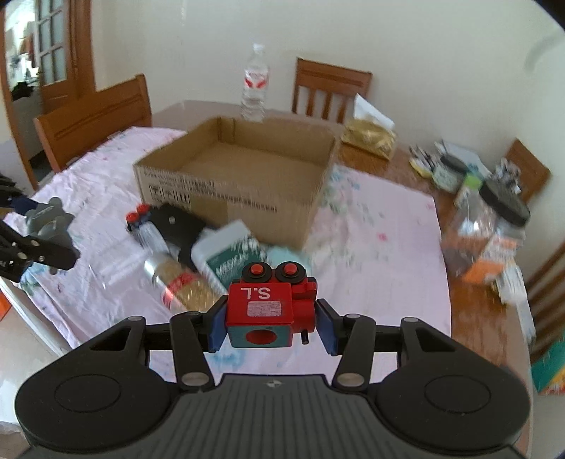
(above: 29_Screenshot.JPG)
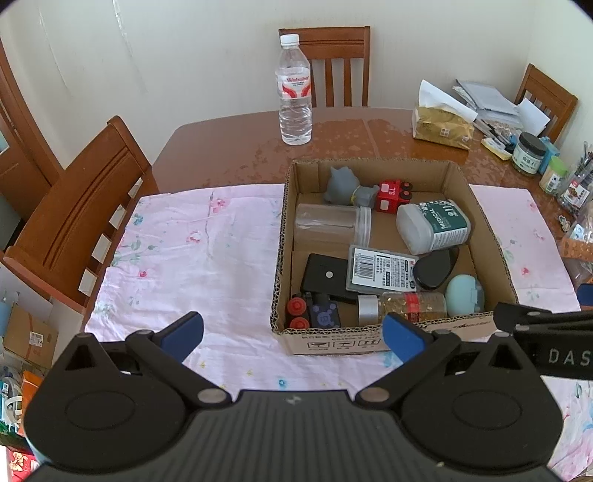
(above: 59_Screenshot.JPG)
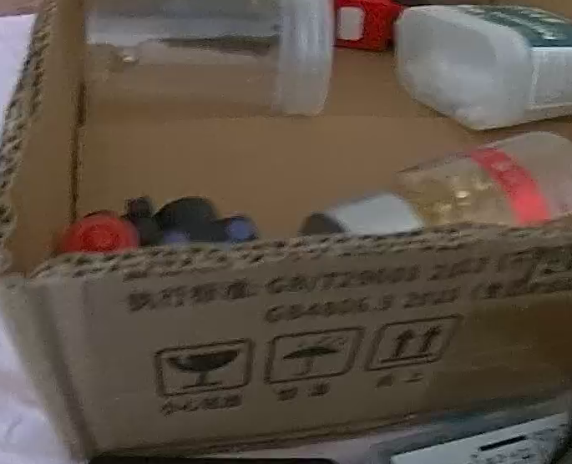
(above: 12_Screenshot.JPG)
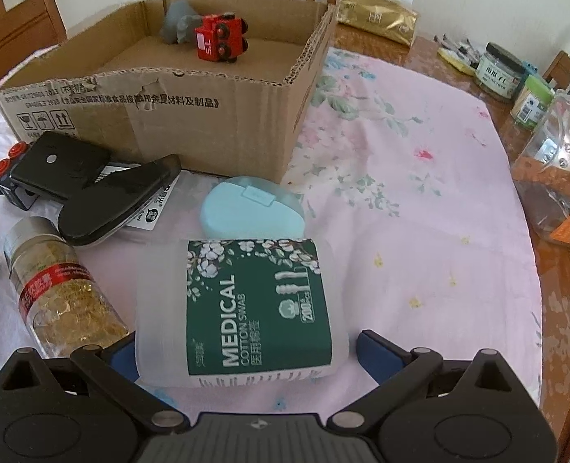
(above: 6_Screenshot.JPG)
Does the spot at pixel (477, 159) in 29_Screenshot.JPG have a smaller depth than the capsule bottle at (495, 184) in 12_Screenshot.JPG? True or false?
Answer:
False
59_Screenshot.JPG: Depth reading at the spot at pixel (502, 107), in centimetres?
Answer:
Around 83.1 centimeters
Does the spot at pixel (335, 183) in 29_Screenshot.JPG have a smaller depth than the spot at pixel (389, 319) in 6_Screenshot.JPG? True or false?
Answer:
False
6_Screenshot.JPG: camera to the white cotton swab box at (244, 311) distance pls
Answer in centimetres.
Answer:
Around 11.1 centimeters
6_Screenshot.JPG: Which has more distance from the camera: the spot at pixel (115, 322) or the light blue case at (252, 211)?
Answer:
The light blue case at (252, 211)
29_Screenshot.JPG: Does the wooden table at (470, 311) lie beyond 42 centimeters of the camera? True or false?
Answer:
False
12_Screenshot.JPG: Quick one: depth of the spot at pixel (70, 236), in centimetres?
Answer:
Around 15.1 centimeters
